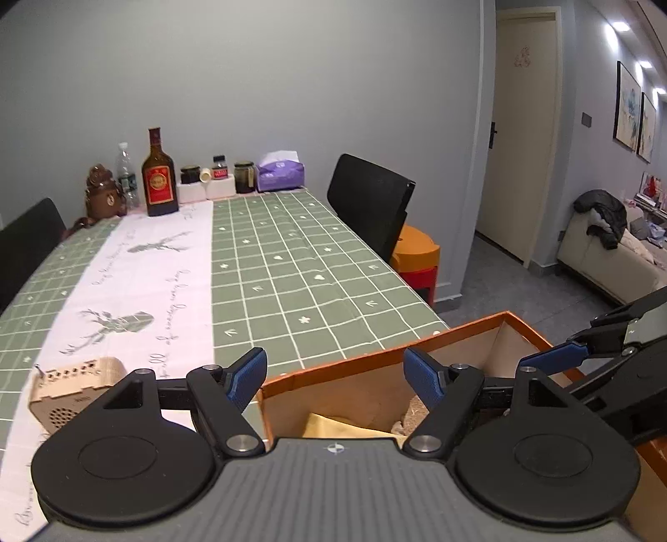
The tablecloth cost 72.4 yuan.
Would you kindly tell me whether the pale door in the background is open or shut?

The pale door appears to be shut.

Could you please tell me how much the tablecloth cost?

The tablecloth cost 72.4 yuan.

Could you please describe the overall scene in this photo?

A dining table with a green and white patterned cloth stands against a grey wall, with a bottle, jars, a tissue pack and other small items along its far end. A black robotic gripper with blue-tipped fingers is in the foreground, beside an open box with orange edges. On the right, a hallway area shows a pale door, a light-coloured sofa and framed pictures.

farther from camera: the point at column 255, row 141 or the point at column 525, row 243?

point at column 525, row 243

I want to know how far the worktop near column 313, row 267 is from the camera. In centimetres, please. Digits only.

52.3

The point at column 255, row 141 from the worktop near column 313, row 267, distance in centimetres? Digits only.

61.3

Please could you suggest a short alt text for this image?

A robotic gripper in front of a cloth-covered dining table and an open box in a home.

